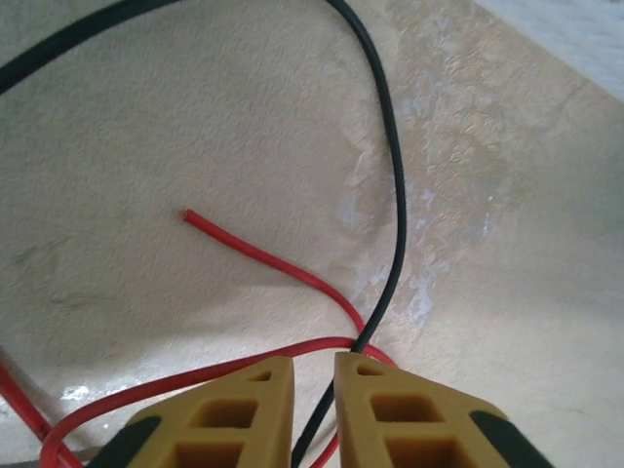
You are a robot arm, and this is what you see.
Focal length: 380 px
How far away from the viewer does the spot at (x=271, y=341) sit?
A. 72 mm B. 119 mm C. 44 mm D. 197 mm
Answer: B.
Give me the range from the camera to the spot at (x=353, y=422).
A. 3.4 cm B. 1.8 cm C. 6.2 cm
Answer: C.
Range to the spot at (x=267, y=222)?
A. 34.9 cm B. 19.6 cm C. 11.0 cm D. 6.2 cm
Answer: C.
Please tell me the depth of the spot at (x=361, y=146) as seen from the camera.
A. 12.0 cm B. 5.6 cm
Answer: A.
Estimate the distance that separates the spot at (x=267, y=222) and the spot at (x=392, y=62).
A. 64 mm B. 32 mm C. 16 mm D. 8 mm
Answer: A.
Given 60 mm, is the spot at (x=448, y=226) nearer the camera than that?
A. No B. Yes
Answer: A.
